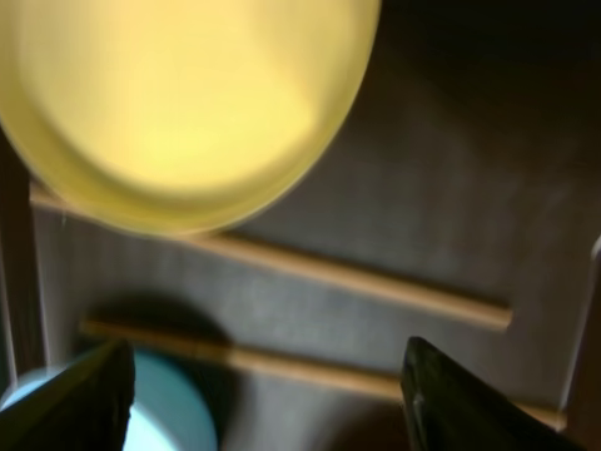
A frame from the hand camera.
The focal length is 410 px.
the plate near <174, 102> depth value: 19 cm.
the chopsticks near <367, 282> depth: 19 cm.
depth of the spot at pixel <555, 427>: 19 cm.
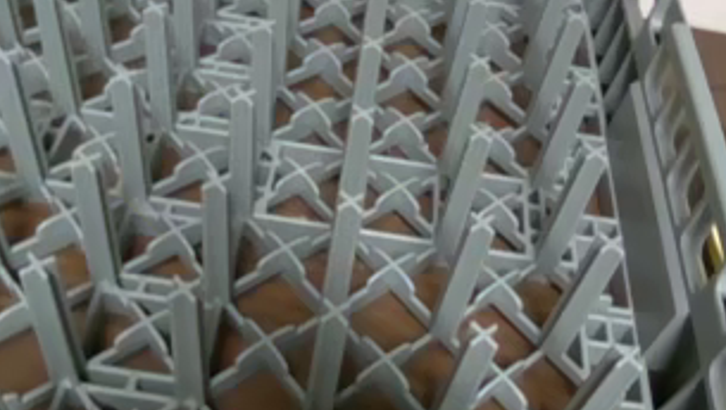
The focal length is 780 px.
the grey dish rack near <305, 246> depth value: 39 cm.
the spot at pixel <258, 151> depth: 43 cm.
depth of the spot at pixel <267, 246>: 39 cm.
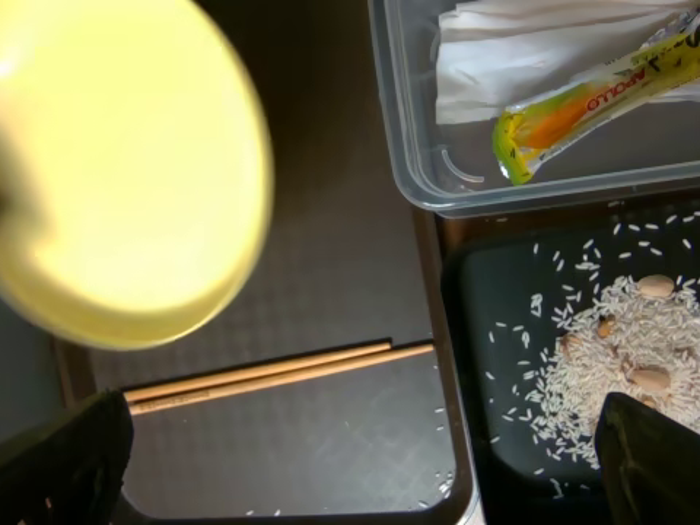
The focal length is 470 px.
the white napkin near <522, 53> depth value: 26 cm.
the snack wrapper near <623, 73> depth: 24 cm.
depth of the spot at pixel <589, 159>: 27 cm.
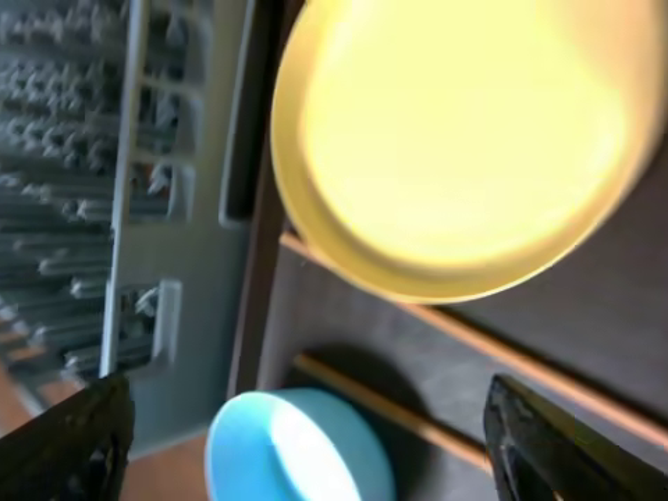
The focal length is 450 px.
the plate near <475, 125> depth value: 22 cm.
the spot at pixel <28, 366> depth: 36 cm.
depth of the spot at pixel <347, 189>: 26 cm.
